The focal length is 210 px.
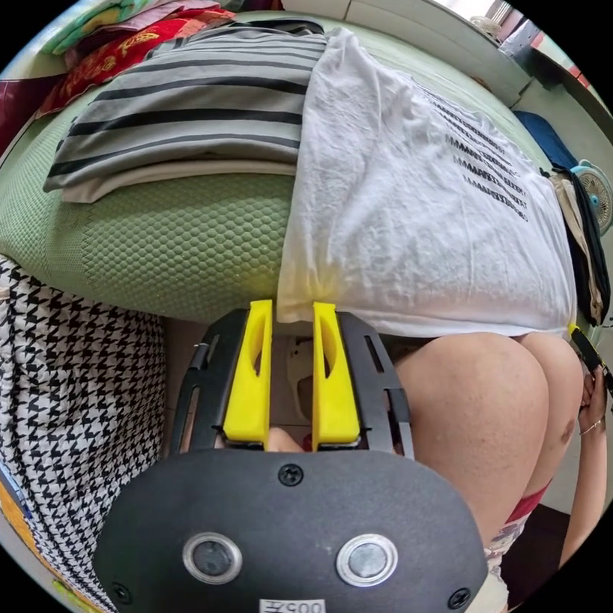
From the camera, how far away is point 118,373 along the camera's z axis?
0.933ft

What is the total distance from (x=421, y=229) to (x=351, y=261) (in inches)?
2.94

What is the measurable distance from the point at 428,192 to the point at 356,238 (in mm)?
107

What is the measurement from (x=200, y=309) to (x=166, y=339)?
1.516 feet

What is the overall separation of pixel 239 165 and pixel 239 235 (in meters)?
0.056

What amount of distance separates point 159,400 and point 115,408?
20.0cm

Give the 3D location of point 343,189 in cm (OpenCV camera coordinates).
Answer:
(2.9, -8.9, 14.6)

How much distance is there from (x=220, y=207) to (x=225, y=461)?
0.521 ft

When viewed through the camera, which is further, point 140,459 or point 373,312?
point 140,459

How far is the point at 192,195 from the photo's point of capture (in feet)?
0.453

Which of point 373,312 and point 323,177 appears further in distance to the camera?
point 373,312

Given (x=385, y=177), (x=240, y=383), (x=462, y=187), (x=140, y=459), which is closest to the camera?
(x=240, y=383)

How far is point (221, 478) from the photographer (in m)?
0.041

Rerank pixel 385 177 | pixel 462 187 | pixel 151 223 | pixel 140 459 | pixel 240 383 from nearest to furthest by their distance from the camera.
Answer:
pixel 240 383
pixel 151 223
pixel 385 177
pixel 462 187
pixel 140 459

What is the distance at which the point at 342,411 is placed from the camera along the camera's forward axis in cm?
6.8

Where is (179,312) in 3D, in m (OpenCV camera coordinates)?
(-0.115, 0.004, 0.170)

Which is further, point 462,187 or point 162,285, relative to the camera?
point 462,187

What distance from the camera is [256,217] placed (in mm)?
147

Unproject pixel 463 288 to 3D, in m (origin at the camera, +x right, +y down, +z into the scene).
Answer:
(0.148, -0.018, 0.167)

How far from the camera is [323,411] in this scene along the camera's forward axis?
6.8 cm

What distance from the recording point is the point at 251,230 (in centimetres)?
14.8

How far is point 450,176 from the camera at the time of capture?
0.598 ft

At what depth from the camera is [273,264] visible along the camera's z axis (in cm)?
15.5
